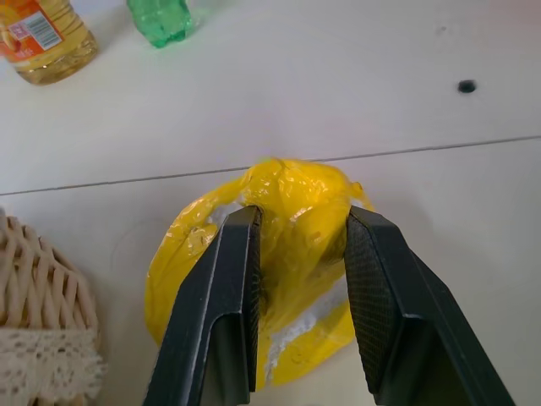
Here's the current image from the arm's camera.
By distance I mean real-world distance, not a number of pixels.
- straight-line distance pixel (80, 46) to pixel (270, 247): 355 mm
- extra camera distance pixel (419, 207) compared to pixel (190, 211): 52 mm
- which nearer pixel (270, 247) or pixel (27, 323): Pixel (270, 247)
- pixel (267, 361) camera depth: 105 mm
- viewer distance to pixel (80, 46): 338 mm
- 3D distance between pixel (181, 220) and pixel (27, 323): 66 mm
